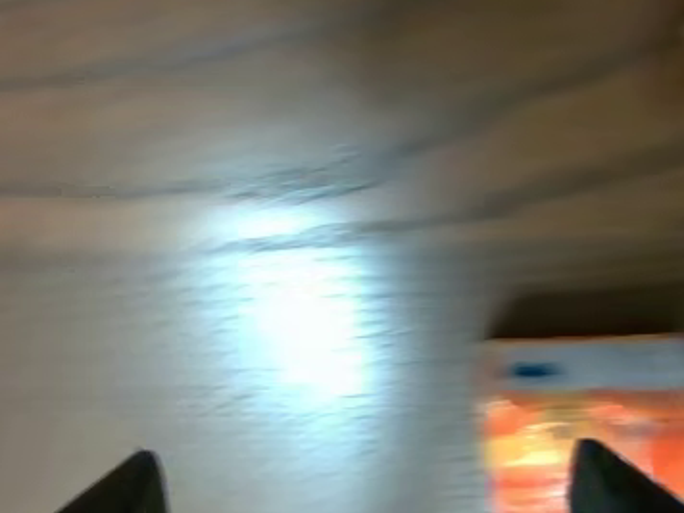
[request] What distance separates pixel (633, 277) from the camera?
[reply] 15.1 centimetres
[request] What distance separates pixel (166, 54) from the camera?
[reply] 14.2 centimetres
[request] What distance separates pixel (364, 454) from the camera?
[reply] 19.3 centimetres
